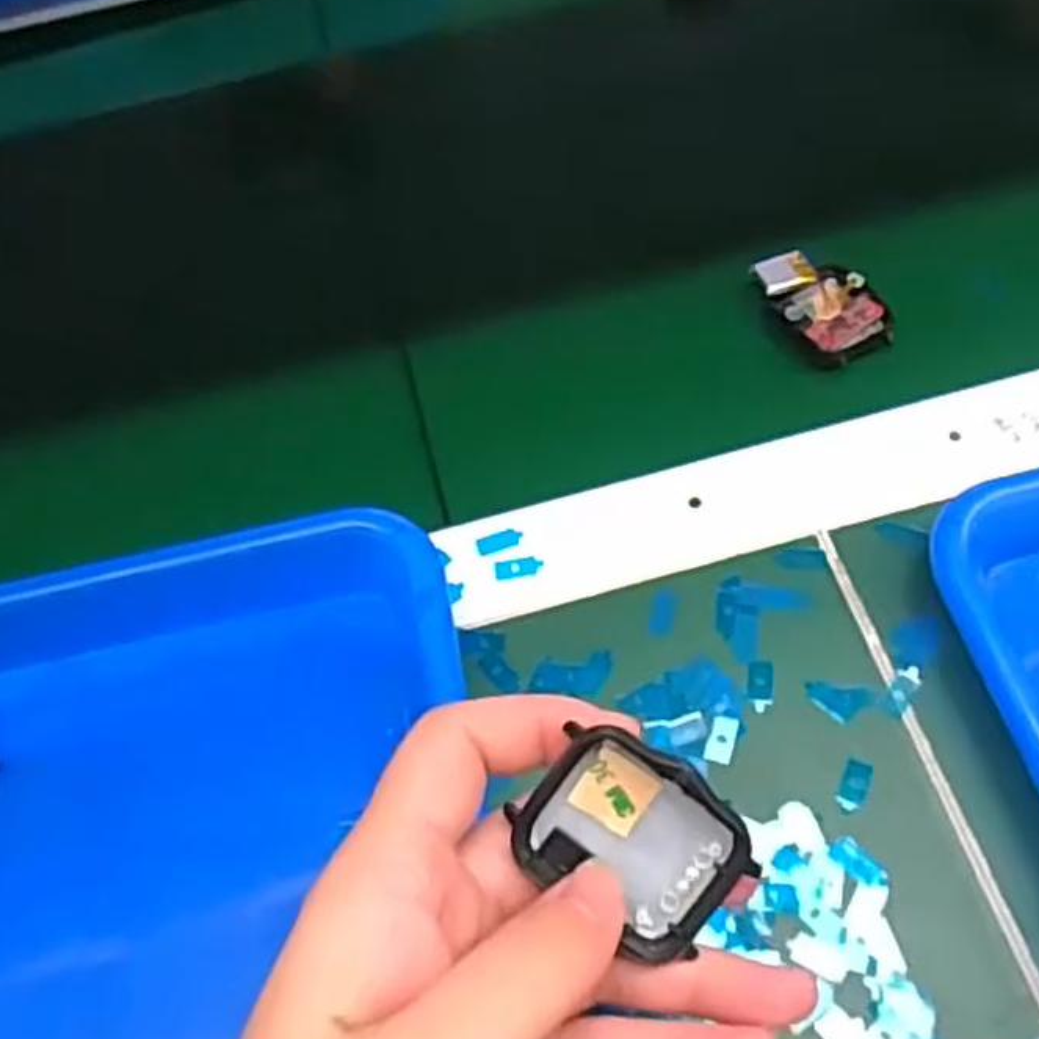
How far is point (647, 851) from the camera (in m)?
0.220
